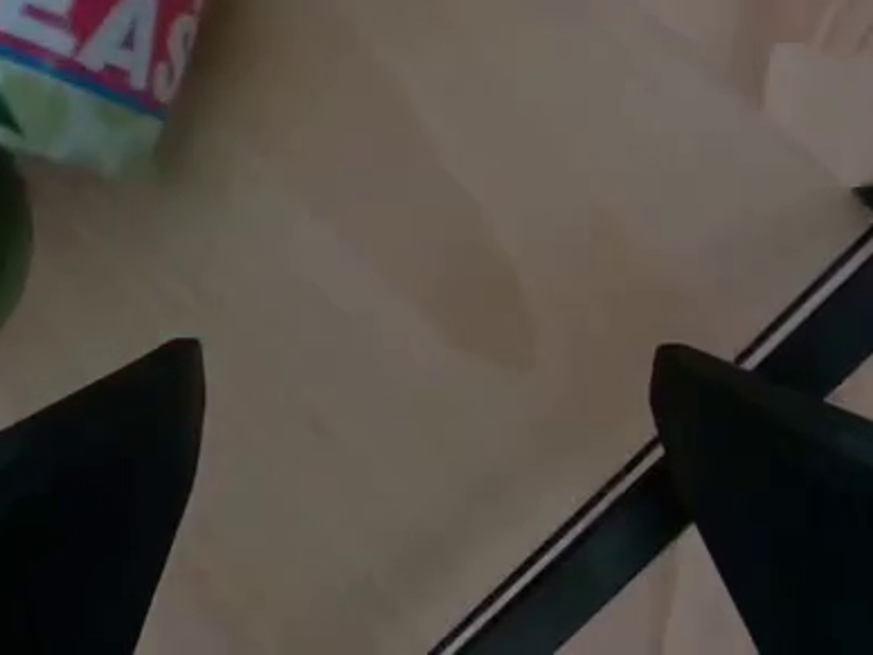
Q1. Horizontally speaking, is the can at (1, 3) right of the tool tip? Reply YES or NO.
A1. NO.

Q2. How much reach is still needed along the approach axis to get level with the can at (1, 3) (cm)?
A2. 1.5 cm.

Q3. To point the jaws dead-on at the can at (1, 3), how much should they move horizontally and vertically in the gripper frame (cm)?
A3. Left 6.5 cm and up 5.4 cm.

